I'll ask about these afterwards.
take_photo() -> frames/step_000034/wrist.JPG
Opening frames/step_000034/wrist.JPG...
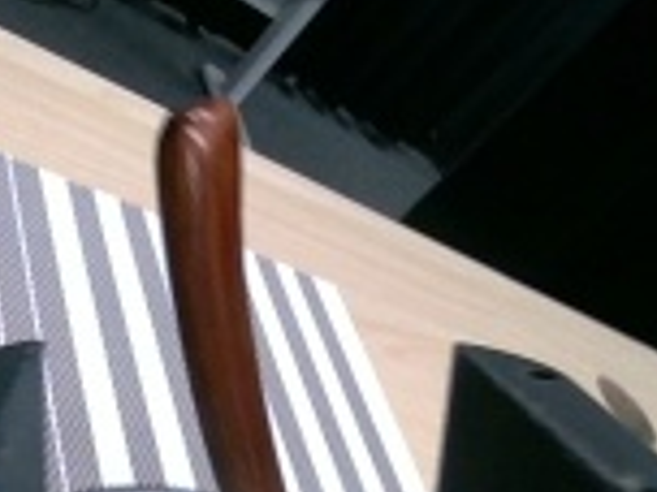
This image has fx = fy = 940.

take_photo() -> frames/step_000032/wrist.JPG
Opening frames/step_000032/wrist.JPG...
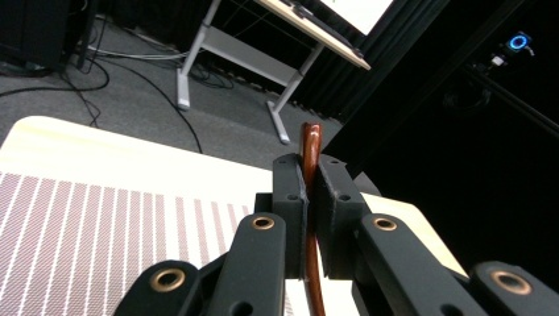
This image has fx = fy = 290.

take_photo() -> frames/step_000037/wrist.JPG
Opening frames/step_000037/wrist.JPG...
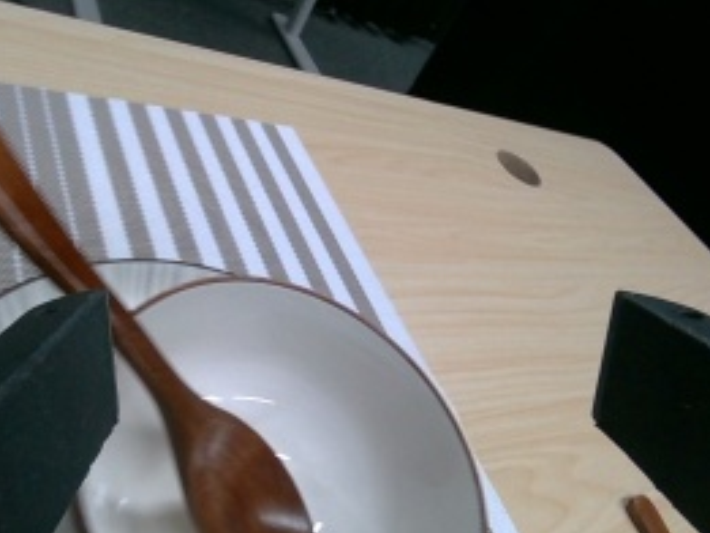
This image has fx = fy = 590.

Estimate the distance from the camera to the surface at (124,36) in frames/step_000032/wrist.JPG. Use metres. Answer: 1.91 m
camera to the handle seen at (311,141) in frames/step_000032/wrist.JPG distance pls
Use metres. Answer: 0.10 m
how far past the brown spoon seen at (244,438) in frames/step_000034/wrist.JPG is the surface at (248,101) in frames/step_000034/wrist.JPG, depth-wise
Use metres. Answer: 2.38 m
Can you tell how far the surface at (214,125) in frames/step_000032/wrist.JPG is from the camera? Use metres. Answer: 1.74 m
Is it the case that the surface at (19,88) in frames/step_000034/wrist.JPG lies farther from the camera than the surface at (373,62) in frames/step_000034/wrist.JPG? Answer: no
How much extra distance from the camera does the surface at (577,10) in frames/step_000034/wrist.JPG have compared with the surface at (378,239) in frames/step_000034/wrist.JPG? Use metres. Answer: 2.31 m
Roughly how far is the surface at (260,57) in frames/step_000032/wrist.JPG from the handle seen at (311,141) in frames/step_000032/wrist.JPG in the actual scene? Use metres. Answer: 2.05 m
